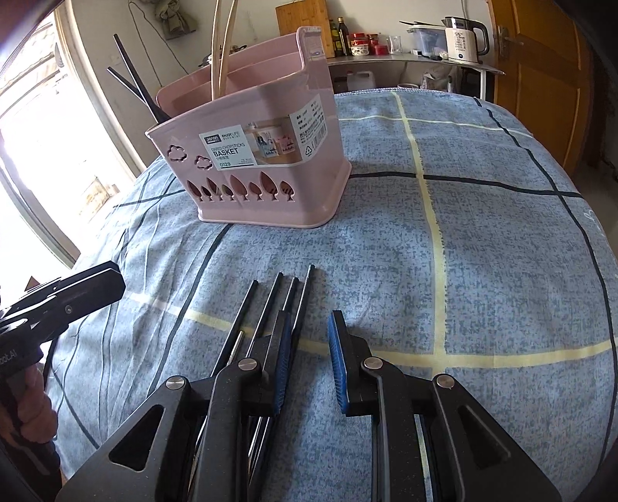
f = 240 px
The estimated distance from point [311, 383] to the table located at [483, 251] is 133 millimetres.
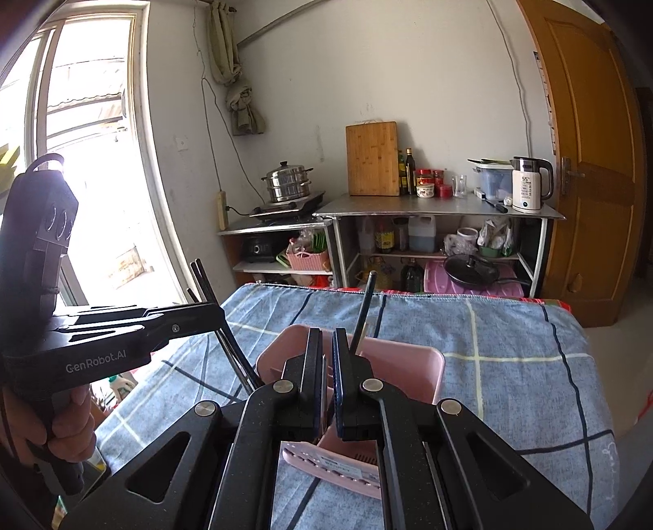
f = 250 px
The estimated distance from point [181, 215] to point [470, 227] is 1662 millimetres.
